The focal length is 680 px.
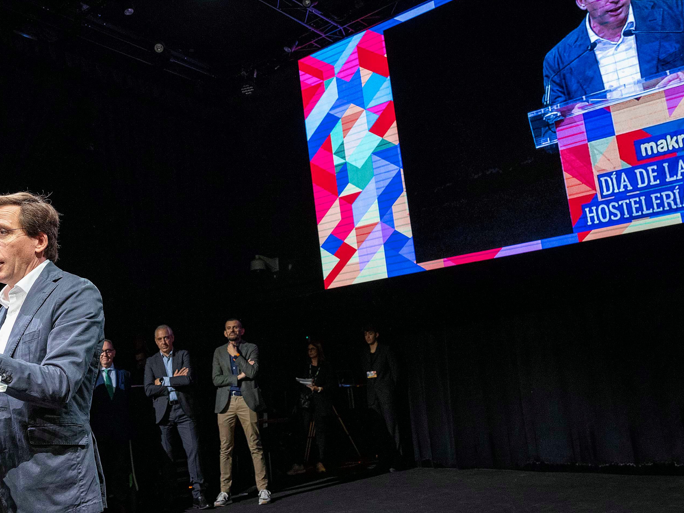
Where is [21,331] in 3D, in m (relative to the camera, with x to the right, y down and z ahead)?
(-0.84, 0.20, 1.72)

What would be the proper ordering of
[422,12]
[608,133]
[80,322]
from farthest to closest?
1. [422,12]
2. [608,133]
3. [80,322]

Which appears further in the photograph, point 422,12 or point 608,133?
point 422,12

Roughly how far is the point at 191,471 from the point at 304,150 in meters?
4.11

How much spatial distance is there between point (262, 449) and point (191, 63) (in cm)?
492

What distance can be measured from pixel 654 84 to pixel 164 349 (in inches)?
186

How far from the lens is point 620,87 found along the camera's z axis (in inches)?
224

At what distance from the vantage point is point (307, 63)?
7.95 meters

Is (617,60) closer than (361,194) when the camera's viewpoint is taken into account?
Yes

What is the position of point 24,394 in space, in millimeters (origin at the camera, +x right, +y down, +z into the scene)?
(-717, 312, 1487)

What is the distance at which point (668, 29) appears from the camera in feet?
18.3

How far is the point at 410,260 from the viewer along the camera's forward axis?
6854 millimetres

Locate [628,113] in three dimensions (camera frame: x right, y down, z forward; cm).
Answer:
(223, -113, 562)

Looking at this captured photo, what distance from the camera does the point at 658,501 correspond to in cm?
518

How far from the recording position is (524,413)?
23.5ft

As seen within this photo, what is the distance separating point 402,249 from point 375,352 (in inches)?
63.8

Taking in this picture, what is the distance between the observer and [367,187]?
23.7 feet

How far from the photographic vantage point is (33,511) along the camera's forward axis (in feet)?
5.14

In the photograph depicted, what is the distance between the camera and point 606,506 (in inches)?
201

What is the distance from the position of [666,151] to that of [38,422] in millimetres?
5084

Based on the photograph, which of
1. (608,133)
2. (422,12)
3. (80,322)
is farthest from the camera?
(422,12)

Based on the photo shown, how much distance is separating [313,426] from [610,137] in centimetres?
482

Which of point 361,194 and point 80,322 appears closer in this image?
point 80,322
